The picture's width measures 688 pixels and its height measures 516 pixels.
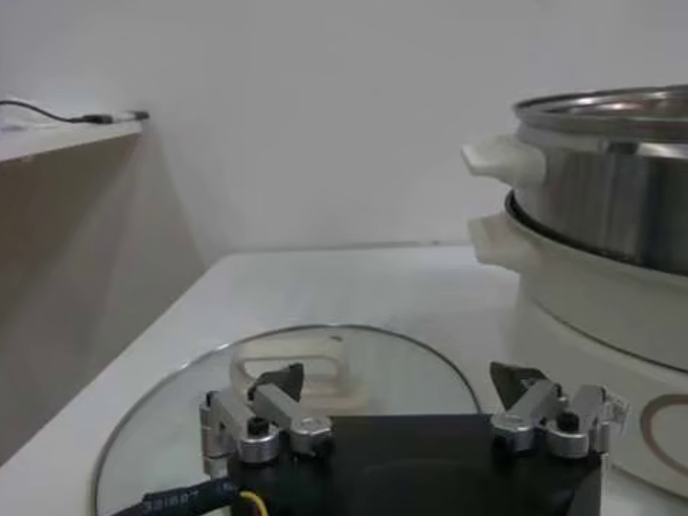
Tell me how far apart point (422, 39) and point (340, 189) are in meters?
0.230

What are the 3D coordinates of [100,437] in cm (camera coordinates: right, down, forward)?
(-19.4, 14.3, 38.2)

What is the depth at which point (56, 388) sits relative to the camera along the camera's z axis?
2.871 feet

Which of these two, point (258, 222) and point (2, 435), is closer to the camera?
point (258, 222)

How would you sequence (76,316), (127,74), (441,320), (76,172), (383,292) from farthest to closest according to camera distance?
(76,316) → (76,172) → (127,74) → (383,292) → (441,320)

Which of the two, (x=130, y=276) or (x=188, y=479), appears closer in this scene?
(x=188, y=479)

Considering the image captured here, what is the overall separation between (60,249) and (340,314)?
516 millimetres

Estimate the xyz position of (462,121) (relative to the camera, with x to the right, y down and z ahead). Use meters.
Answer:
(0.163, -0.186, 0.629)

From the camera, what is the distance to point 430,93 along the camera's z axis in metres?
0.621

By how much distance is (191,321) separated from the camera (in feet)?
1.788

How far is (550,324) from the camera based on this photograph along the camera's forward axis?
305 millimetres

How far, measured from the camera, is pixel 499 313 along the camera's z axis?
1.610ft

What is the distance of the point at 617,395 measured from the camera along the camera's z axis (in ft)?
0.867

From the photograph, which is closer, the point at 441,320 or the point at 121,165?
the point at 441,320

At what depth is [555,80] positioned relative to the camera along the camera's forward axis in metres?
0.591

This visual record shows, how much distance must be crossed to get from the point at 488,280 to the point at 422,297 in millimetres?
90

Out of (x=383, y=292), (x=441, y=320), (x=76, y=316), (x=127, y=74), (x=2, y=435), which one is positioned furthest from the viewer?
(x=2, y=435)

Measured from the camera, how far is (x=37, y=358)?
2.805 ft

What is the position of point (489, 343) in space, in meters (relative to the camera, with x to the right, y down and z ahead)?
(0.141, 0.082, 0.441)

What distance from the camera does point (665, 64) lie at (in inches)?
22.14

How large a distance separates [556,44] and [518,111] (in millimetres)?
342

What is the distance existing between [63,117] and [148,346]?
1.335ft

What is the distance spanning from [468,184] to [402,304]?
0.231 m
